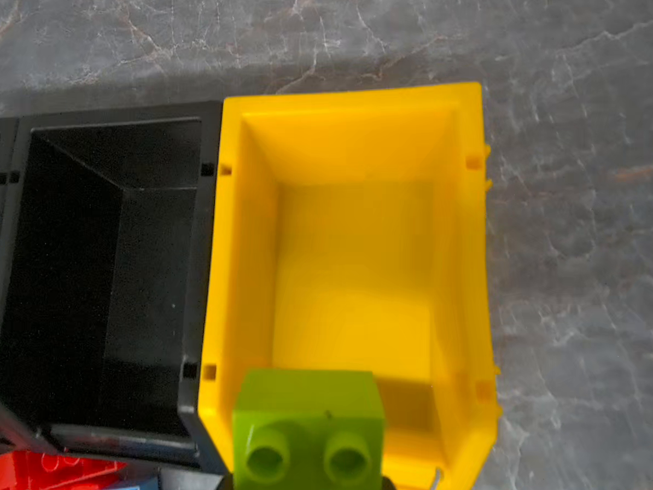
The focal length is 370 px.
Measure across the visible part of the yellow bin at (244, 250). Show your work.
True size ≈ 11.8 cm
Edges: (207, 304), (487, 292)
Size in pixels = sqrt((487 - 207)^2 + (304 - 292)^2) = 280 px
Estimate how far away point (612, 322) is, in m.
0.206
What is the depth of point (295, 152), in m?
0.202
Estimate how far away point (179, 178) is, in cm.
24.9
